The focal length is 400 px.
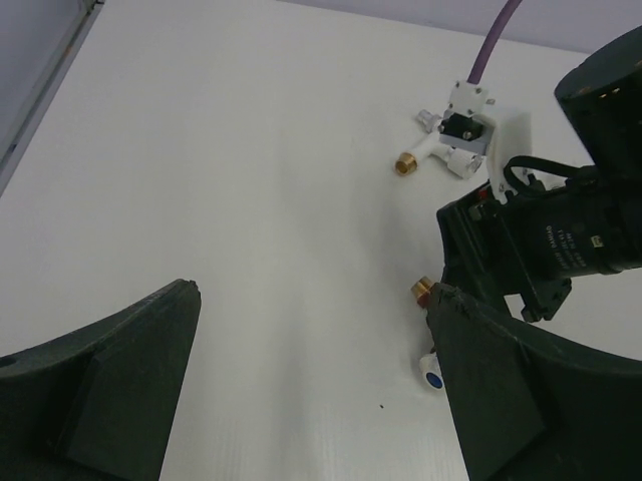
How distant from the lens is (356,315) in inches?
14.05

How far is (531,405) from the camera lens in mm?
80

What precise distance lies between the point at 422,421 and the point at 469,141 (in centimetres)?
22.1

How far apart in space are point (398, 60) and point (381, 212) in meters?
0.29

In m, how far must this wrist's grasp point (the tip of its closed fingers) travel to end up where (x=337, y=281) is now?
0.22

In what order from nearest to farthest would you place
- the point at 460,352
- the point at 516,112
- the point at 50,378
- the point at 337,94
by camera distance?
the point at 50,378
the point at 460,352
the point at 516,112
the point at 337,94

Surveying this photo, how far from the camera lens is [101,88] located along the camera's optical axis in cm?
45.2

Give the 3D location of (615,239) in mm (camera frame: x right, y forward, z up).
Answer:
(158, 209, 1)

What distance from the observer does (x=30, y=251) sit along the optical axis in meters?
0.34

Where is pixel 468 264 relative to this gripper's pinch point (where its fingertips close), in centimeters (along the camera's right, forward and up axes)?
(10.1, 11.3, 0.4)

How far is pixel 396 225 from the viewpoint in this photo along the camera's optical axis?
41.7 centimetres

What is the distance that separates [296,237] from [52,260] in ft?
0.71

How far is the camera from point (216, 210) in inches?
15.36

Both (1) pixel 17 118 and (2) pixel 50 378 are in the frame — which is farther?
(1) pixel 17 118

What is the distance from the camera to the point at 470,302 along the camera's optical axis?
117mm

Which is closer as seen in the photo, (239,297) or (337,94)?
(239,297)

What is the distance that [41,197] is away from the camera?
0.37 meters

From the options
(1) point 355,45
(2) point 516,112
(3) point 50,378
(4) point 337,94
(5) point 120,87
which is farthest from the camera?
(1) point 355,45

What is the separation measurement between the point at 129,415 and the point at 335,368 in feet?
0.82

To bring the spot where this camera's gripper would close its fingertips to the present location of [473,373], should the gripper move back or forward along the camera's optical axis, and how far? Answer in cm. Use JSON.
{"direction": "back", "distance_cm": 4.2}

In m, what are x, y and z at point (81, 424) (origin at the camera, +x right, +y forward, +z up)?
(-0.047, 0.075, -0.035)

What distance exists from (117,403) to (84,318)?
0.891 feet

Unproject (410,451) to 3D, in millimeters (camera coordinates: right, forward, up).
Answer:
(69, 305, -163)

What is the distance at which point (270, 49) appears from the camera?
0.54 meters

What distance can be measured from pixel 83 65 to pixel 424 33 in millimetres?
495

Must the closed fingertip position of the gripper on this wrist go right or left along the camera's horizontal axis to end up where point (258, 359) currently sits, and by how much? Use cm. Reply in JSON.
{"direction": "left", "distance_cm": 4.9}

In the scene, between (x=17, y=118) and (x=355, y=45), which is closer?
(x=17, y=118)
